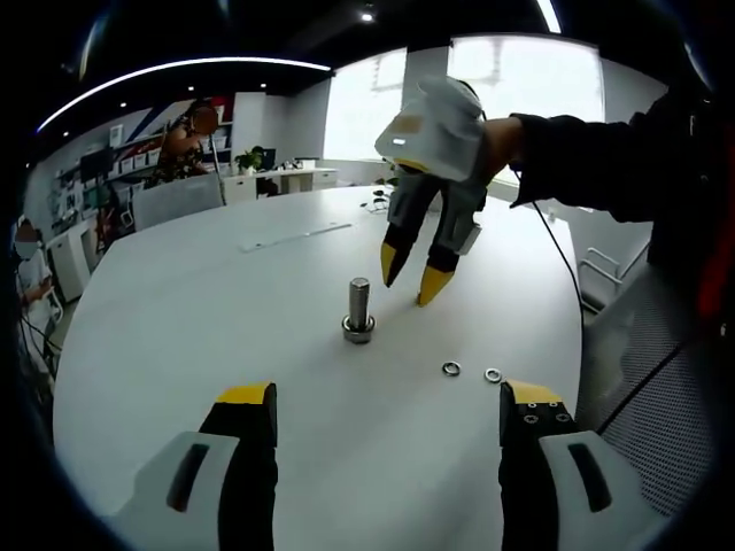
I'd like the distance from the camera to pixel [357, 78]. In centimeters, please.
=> ~289.8 cm.
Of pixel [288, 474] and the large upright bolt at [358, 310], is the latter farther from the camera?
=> Yes.
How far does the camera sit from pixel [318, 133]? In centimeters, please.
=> ~386.2 cm.
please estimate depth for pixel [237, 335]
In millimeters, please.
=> ~231 mm.
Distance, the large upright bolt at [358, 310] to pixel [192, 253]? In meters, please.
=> ~0.441 m.
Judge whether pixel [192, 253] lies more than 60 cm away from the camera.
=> No.
